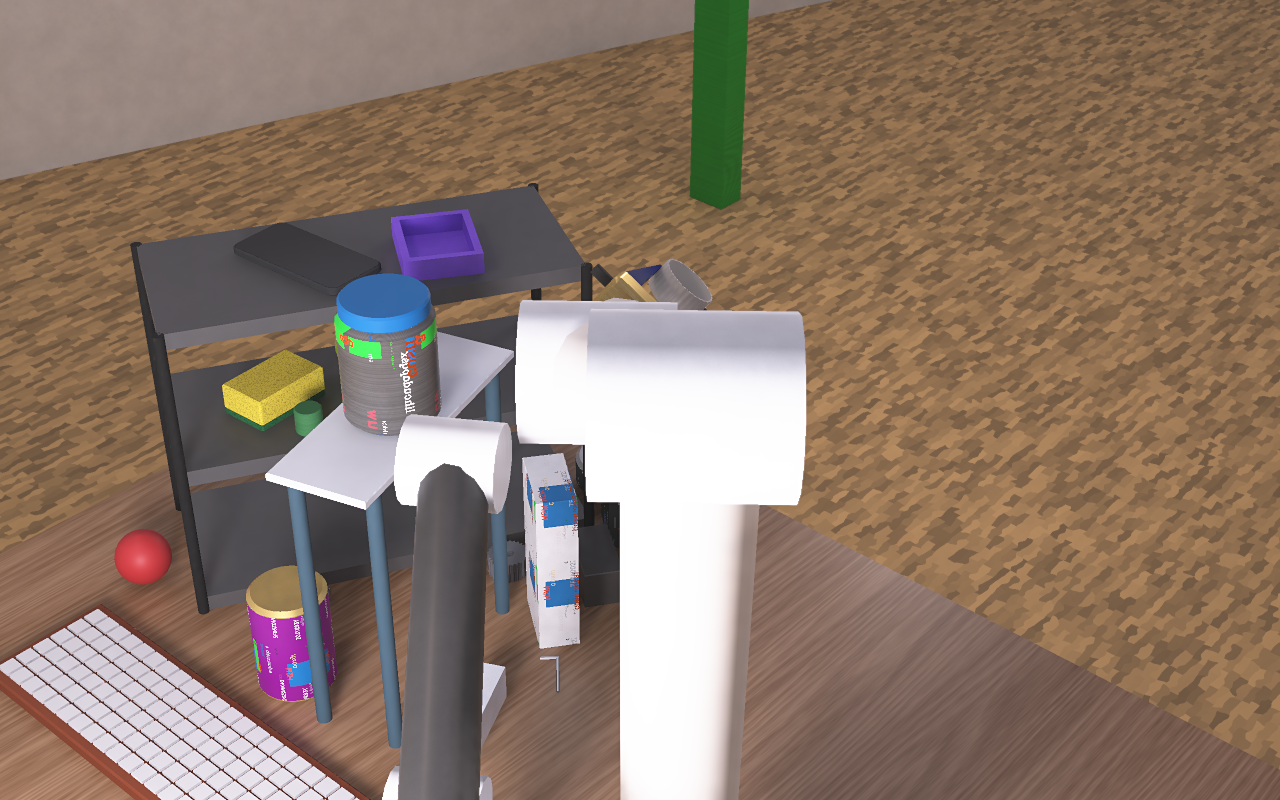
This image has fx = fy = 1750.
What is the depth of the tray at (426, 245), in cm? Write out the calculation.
Real span ≈ 8.0 cm
Opposite edges: (396, 249), (478, 240)
Span in the image = √((478 - 396)² + (249 - 240)²) = 82 px
Distance = focal length · real span / span in the image = 1750 · 8.0 / 82 = 170.7 cm
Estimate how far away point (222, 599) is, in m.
1.749
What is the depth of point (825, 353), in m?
3.490
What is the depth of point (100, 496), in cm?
307.6
